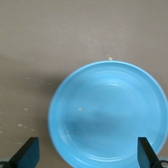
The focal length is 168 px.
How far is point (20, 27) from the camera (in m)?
0.276
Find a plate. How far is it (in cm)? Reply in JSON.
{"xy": [109, 116], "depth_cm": 29.3}
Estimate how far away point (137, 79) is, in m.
0.281
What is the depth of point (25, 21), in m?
0.275
